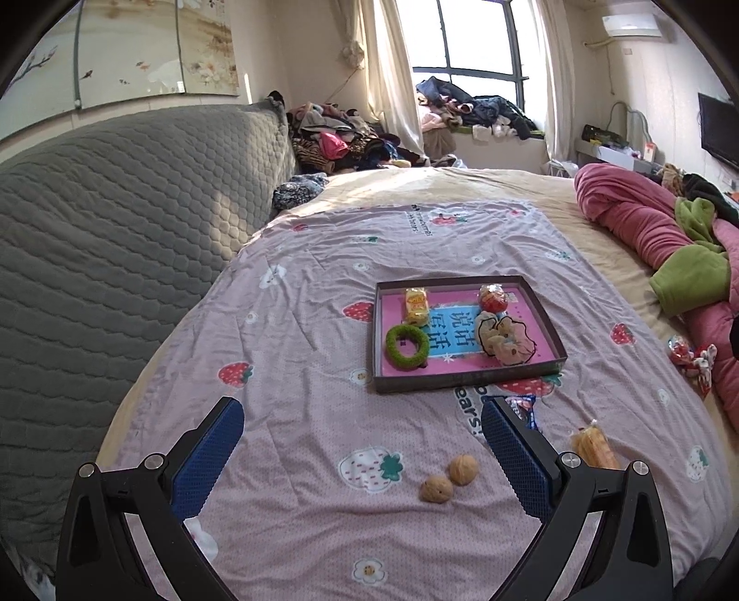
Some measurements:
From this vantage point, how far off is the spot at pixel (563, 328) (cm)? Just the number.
43.1
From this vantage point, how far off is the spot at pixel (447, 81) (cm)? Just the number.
226.0
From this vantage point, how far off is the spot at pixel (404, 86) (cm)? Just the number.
189.0
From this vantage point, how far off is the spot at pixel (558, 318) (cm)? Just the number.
45.4
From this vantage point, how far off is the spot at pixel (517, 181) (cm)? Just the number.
121.7
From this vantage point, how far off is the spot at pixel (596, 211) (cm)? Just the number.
71.0
